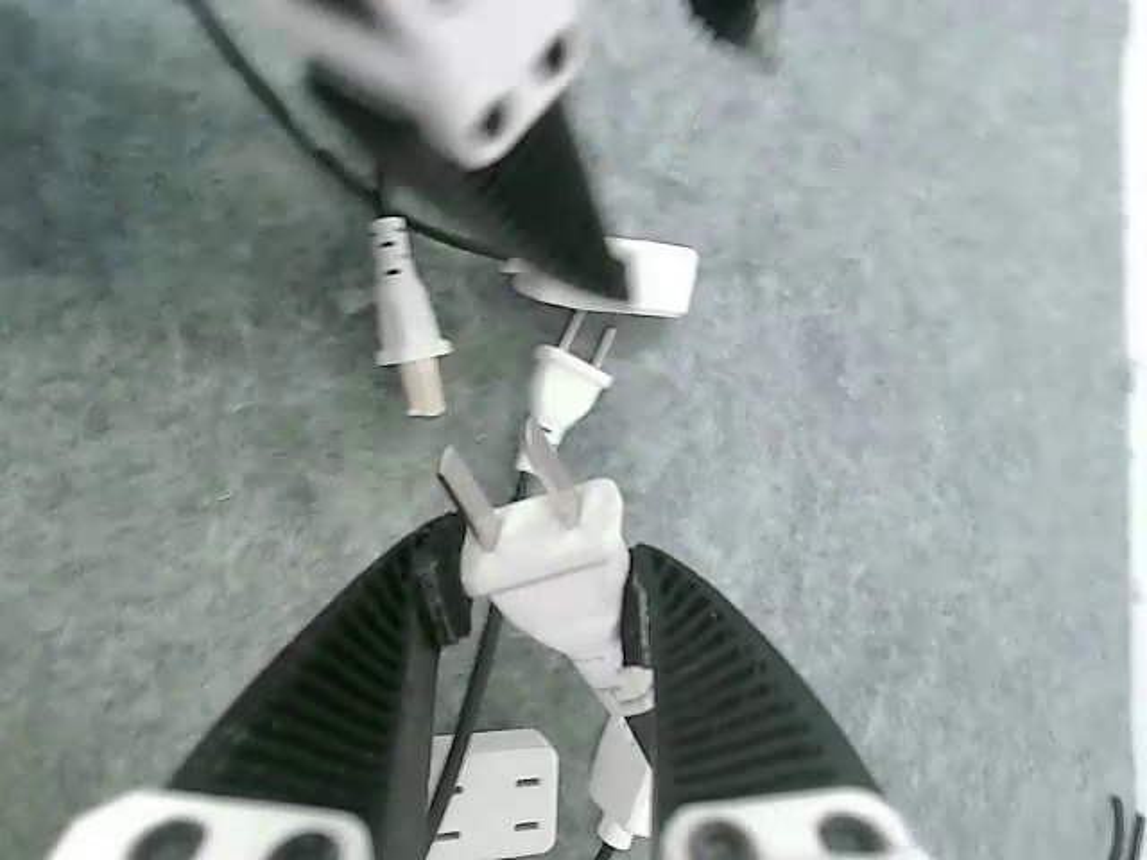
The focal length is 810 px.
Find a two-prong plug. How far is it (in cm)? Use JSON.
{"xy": [536, 556], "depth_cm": 11.8}
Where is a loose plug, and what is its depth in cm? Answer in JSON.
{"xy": [411, 323], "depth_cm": 21.2}
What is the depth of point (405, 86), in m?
0.084
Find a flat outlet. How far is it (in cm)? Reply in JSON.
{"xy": [488, 789], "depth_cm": 21.8}
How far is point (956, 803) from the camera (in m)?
0.360
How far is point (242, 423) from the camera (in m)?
0.208
